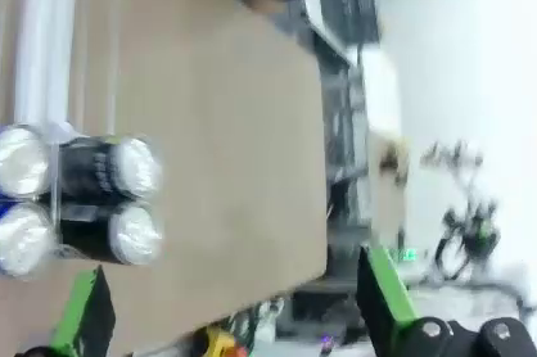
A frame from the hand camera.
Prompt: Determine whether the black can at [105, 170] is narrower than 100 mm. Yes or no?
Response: yes

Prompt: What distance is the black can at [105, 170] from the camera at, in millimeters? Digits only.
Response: 377

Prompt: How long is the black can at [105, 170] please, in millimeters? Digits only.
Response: 91

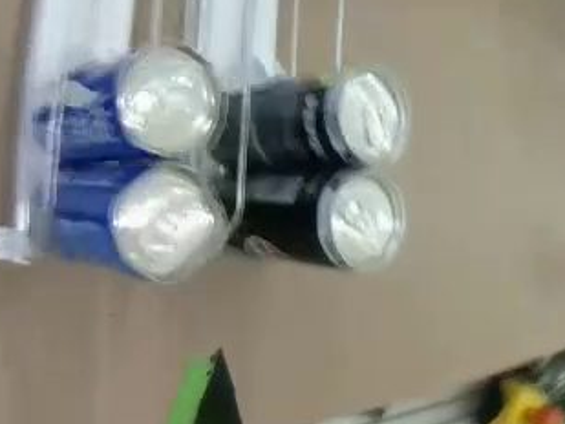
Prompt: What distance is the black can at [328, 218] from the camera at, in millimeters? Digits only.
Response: 337

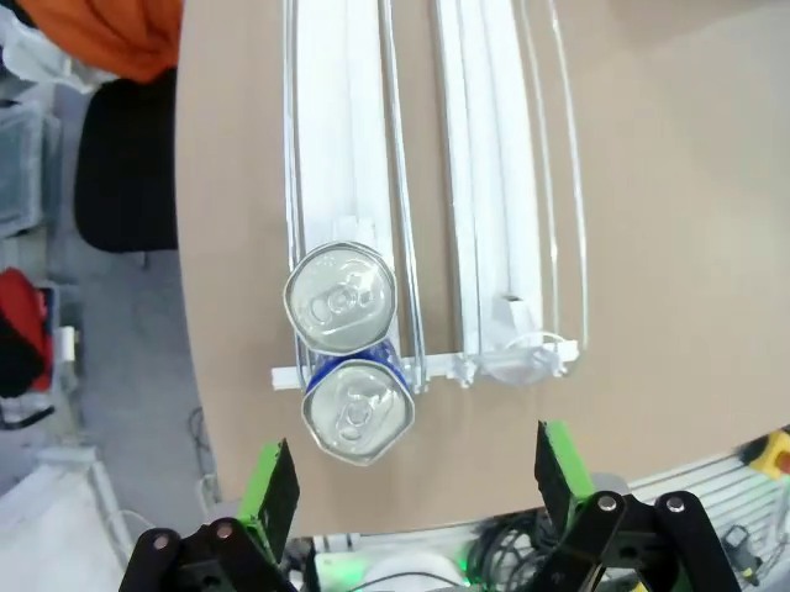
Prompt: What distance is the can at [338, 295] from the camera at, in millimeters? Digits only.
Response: 197

